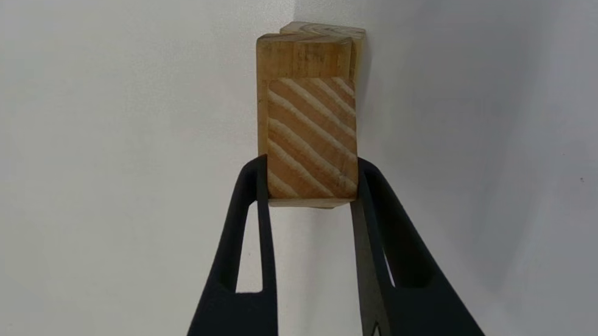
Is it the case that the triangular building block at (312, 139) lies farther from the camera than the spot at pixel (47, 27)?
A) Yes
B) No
B
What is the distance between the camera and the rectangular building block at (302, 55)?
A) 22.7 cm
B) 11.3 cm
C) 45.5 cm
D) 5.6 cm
B
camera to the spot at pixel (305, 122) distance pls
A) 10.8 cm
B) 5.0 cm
A
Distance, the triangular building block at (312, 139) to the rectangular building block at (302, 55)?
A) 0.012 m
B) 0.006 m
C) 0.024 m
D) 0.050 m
C
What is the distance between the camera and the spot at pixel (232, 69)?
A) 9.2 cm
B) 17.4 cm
B
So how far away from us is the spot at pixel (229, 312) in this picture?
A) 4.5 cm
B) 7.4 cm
B
